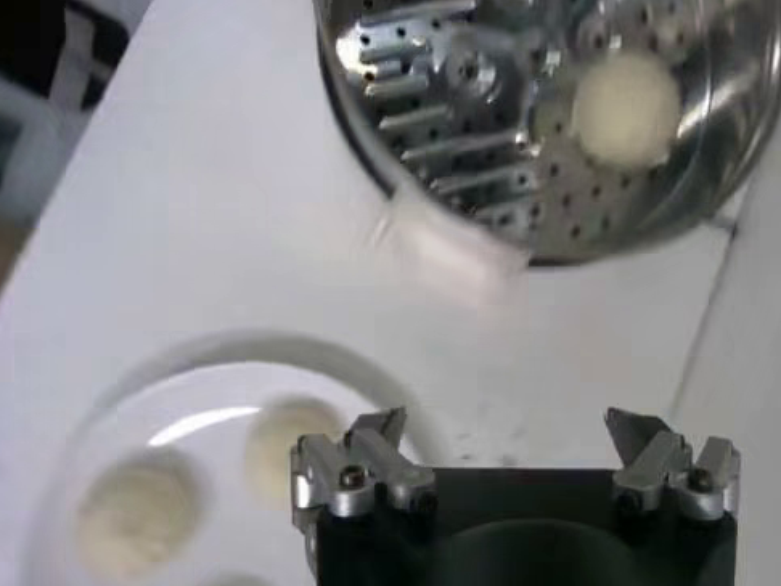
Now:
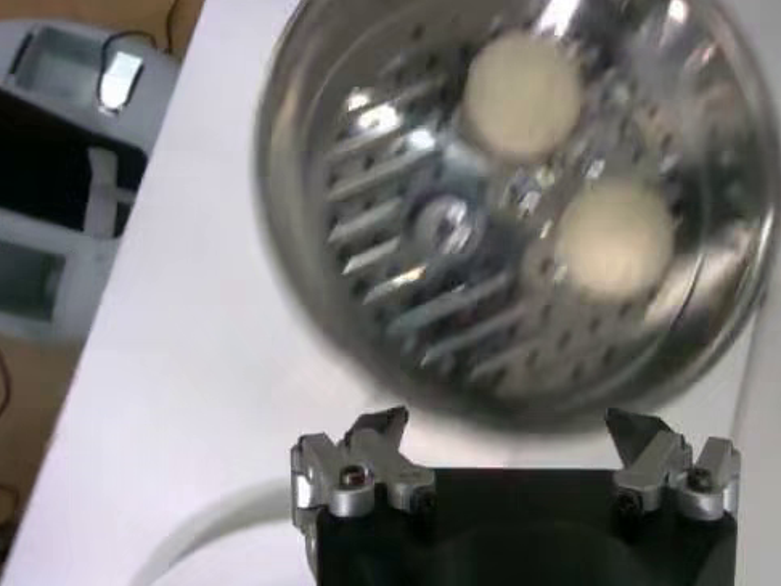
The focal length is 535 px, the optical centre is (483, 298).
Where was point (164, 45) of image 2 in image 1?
out of view
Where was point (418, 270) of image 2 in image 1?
[440, 109]
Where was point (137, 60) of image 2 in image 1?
out of view
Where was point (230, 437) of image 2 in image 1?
[214, 279]
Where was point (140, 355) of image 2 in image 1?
[130, 182]
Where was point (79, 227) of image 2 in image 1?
[44, 92]
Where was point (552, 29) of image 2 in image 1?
out of view
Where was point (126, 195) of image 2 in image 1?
[101, 68]
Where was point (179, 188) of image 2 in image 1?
[189, 21]
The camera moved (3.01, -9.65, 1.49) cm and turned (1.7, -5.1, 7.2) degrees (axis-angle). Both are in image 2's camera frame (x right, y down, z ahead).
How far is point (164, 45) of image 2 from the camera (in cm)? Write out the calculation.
In image 1: out of view, so can't triangulate
Estimated depth: about 113.1 cm
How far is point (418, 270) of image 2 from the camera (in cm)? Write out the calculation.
In image 1: (440, 109)
Lens distortion: small
Corrected for the turn = (440, 109) rotated by (-1.7, 5.1, -7.2) degrees = (466, 131)
Parallax in y = 131 - 270 = -139 px
Pixels from centre = 131 - 298 = -167 px
Depth = (focal length * move down - pixels from centre * move ahead) / parallax = (535 * (-9.65) - (-167) * 1.49) / (-139) = (-5162.75 - (-248.83)) / (-139) = -4913.92 / (-139) = 35.4 cm
